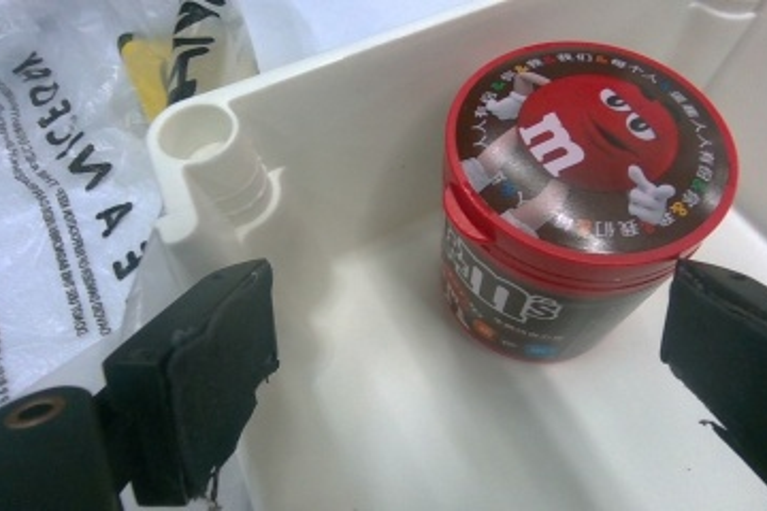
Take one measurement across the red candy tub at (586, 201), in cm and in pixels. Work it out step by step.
True size ≈ 5.9 cm
Edge pixels: (443, 197), (729, 207)
Size in pixels = √((729 - 443)² + (207 - 197)²) = 286 px
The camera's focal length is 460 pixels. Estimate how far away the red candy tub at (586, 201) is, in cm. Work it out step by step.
Depth = focal length · true size / size in pixels = 460 · 5.9 / 286 = 9.5 cm
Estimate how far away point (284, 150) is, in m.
0.12
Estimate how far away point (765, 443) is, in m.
0.07
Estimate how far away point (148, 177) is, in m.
0.19
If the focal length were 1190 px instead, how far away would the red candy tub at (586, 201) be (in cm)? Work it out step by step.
Depth = focal length · true size / size in pixels = 1190 · 5.9 / 286 = 24.5 cm
